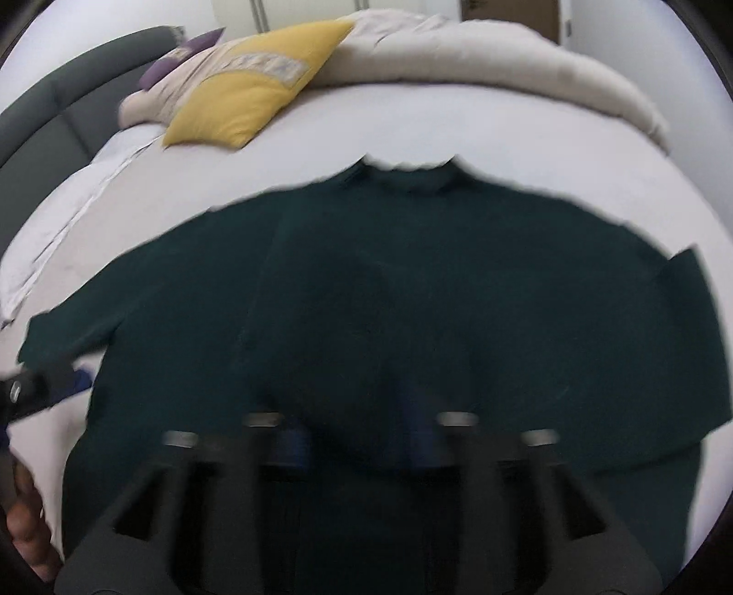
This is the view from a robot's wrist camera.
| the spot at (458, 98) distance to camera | 40.5 centimetres. |
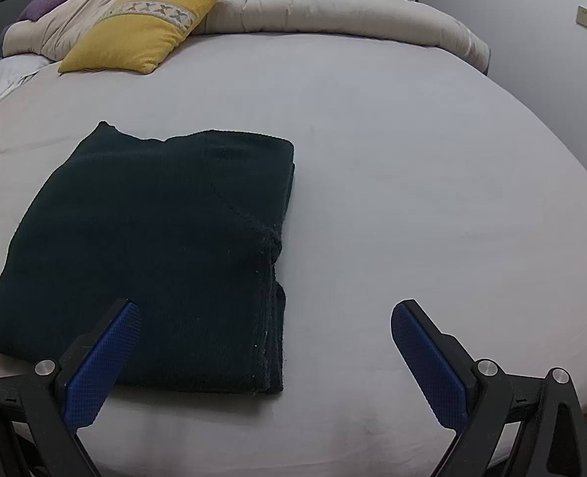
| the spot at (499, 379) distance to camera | 7.0 centimetres. |
